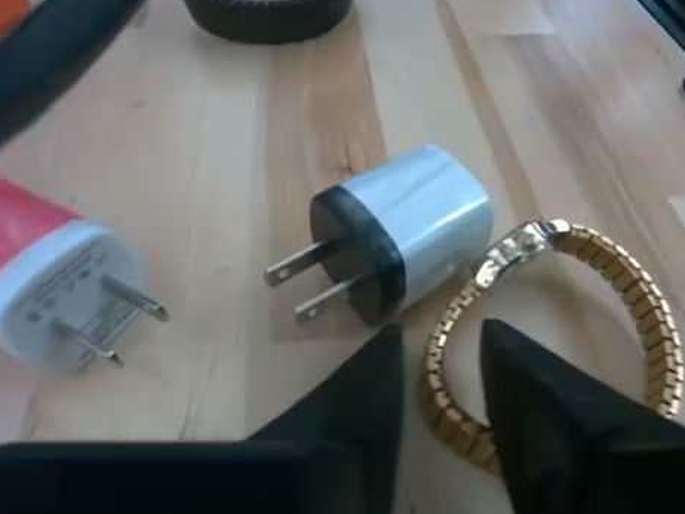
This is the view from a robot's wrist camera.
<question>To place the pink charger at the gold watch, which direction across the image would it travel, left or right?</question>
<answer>right</answer>
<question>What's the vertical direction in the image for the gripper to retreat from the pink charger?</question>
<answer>down</answer>
